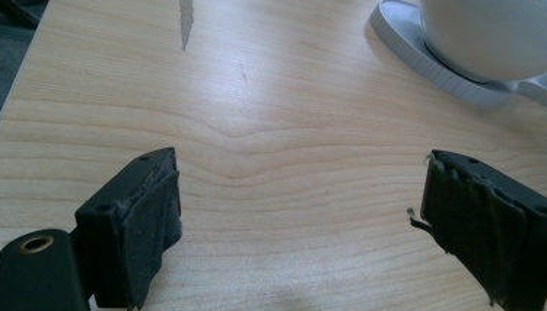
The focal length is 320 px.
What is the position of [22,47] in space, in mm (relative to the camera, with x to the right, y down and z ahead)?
(-905, -389, 1130)

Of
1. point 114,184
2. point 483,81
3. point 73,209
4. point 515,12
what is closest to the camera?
point 114,184

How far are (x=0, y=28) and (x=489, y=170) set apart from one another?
5.128 feet

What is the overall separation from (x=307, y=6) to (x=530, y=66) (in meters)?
0.197

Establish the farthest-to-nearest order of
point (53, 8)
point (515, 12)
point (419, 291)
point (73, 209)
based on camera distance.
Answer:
1. point (515, 12)
2. point (53, 8)
3. point (419, 291)
4. point (73, 209)

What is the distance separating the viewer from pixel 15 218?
0.098 m

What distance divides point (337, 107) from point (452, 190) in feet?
0.435

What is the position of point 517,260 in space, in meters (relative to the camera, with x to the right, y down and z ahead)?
(0.051, 0.022, 0.065)

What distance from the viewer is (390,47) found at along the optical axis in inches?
12.20

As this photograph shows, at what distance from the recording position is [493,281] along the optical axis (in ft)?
0.234

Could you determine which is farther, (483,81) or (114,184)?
(483,81)

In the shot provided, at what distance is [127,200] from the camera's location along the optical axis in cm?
6.5

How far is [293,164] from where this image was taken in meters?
0.159

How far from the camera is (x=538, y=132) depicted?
31.9 cm

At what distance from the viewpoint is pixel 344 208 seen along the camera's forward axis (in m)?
0.152

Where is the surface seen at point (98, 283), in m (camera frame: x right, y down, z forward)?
(-0.037, 0.027, 0.065)

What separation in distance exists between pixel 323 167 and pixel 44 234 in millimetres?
126

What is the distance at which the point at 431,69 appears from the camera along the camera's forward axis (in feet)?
0.956

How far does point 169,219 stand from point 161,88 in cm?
9.5

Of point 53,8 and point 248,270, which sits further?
point 53,8

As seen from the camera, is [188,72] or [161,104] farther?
[188,72]

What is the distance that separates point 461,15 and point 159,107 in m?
0.249

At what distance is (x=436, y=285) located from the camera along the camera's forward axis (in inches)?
5.61
